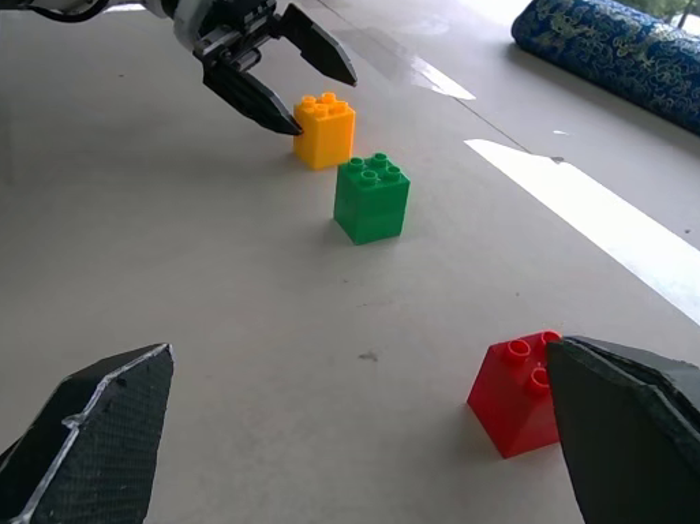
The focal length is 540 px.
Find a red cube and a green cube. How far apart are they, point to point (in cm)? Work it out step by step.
Red cube: at (509, 397), depth ≈ 20.0 cm
Green cube: at (370, 186), depth ≈ 28.6 cm
Difference in the image plane ≈ 10.6 cm
Depth difference = 28.6 - 20.0 = 8.6 cm
Distance = √(difference in the image plane² + depth difference²) = √(10.6² + 8.6²) = 13.6 cm
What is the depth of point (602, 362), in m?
0.082
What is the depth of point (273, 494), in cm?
19.5
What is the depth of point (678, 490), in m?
0.063
